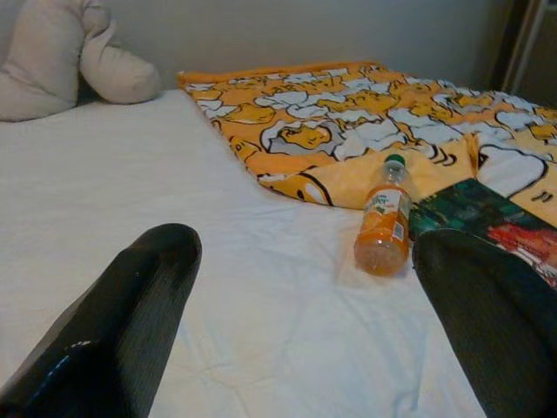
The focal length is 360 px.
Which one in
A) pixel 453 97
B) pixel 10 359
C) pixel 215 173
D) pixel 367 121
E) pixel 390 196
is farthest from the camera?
pixel 453 97

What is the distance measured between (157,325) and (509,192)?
0.483 meters

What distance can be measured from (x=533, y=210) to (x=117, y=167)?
0.627 metres

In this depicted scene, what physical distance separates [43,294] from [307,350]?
275mm

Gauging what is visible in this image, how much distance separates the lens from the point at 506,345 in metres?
0.067

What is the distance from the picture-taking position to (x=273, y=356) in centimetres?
29.7

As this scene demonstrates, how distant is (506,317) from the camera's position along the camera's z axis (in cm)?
6.6

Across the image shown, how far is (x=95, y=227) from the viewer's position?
46.4 cm

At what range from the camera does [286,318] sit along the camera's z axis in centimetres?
33.1

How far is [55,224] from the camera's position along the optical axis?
47.0 centimetres

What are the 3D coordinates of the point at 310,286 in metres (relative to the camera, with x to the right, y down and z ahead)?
(0.029, 0.078, 0.366)

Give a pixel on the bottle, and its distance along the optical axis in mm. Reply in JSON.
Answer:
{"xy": [385, 219], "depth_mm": 370}

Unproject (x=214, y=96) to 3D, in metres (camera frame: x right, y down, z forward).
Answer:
(-0.184, -0.314, 0.964)

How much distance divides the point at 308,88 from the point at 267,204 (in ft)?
2.092

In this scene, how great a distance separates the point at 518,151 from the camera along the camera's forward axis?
0.494 meters

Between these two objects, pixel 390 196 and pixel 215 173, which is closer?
pixel 390 196

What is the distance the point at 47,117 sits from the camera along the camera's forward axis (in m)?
0.880

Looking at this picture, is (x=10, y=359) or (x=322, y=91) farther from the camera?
(x=322, y=91)
